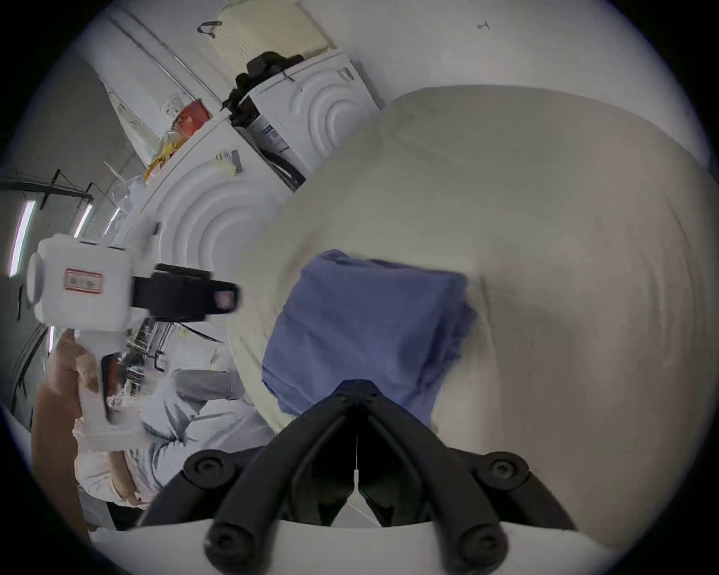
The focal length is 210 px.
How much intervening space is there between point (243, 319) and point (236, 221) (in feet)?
1.093

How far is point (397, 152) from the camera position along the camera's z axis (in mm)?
387

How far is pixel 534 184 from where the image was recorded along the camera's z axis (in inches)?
7.82

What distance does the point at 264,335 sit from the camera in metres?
0.340

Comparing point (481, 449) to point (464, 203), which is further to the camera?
point (464, 203)

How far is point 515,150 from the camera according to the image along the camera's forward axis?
24.0 centimetres

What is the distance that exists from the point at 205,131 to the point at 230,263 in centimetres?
41.0

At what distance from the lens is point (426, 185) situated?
29.4 centimetres

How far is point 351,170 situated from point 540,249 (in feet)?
1.353

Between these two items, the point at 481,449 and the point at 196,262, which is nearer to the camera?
the point at 481,449

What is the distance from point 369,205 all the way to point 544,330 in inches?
11.83

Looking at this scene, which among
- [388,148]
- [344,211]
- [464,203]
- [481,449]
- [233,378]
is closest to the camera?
[481,449]

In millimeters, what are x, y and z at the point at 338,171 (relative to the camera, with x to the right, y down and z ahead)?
(-51, -285, 470)

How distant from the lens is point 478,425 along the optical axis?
133 mm

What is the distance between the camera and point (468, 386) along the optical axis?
0.154m

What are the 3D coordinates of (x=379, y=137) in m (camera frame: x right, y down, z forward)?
(0.054, -0.401, 0.476)

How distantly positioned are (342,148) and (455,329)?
0.611 meters

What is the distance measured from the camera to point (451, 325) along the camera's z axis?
180 millimetres

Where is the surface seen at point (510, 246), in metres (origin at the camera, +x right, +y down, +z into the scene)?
(0.160, -0.045, 0.187)

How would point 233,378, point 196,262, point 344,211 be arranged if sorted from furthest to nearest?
point 233,378, point 196,262, point 344,211

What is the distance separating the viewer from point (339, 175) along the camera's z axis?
0.455 meters

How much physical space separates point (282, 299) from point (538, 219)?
386mm

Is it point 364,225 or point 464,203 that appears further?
point 364,225
